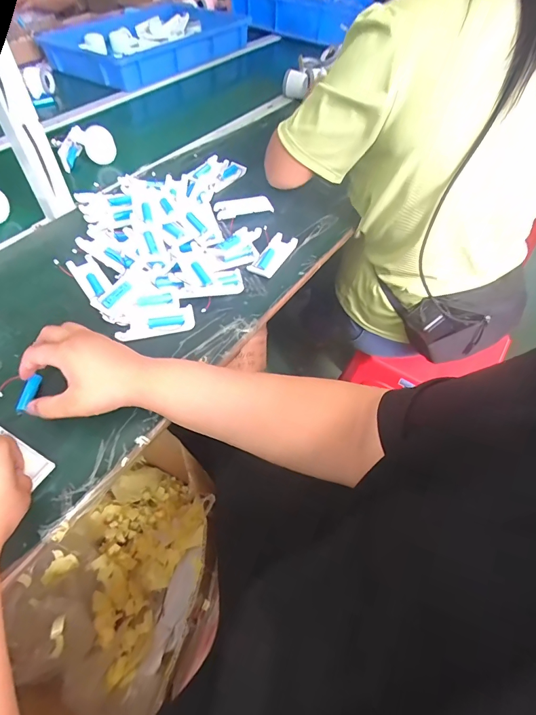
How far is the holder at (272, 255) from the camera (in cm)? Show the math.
Endpoints: (293, 237), (260, 276)
Actual size ~ 8.2 cm
Size in the image = sqrt((293 - 260)**2 + (276 - 237)**2) = 51 px
Focal length ~ 380 px
Distance from the camera = focal length * actual size / size in the image = 380 * 8.2 / 51 = 61.1 cm
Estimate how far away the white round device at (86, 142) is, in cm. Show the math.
Endpoints: (57, 152), (114, 140)
Actual size ~ 11.9 cm
Size in the image = sqrt((114 - 57)**2 + (152 - 140)**2) = 58 px
Distance from the camera = focal length * actual size / size in the image = 380 * 11.9 / 58 = 78.0 cm
